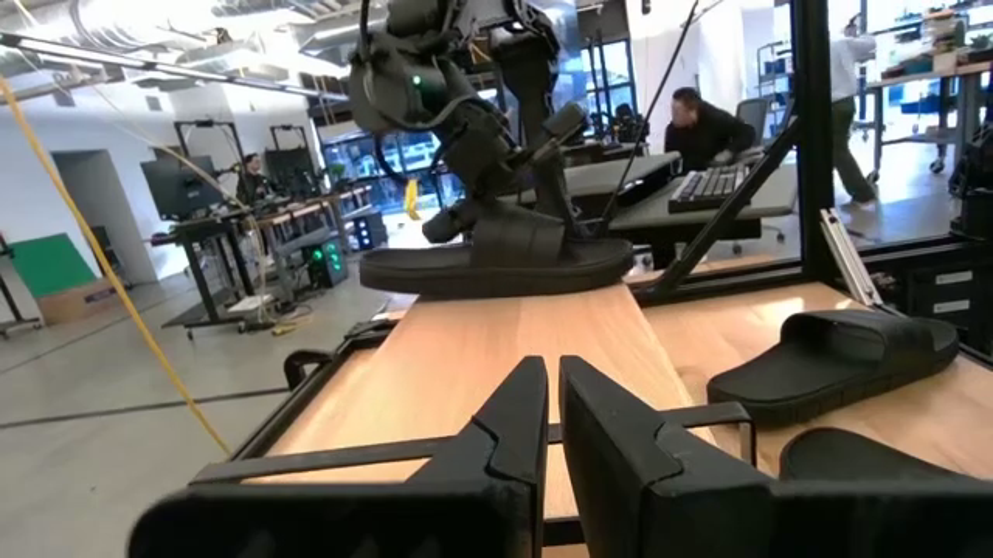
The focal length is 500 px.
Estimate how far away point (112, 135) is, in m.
4.539
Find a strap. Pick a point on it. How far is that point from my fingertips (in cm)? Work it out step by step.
Where the fingertips would meet: at (547, 371), depth ≈ 11.0 cm
Strap: at (518, 234), depth ≈ 44.9 cm
Forward = object depth - fingertip depth = 44.9 - 11.0 = 33.9 cm
Right of the fingertips ≈ 0.6 cm
Down from the fingertips ≈ -6.3 cm
Distance = √(forward² + right² + down²) = √(33.9² + 0.6² + (-6.3)²) = 34.5 cm
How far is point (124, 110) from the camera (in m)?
4.531
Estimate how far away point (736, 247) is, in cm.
89.0
